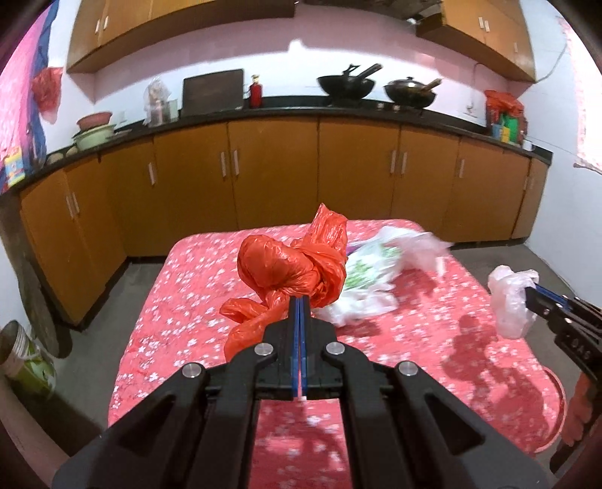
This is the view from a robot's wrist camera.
The distance from the camera to the surface at <494, 210> is 112.8 centimetres.
Comparing how far the surface at <297, 425> and the surface at <337, 140> are from the camera, the farther is the surface at <337, 140>.
Comparing how far the surface at <233, 58> and the surface at <360, 295> are from the camera, the nearer is the surface at <360, 295>.
The surface at <390, 196> lies at roughly 106.2 centimetres from the camera.
The surface at <326, 193> appears at a camera distance of 103.5 centimetres.
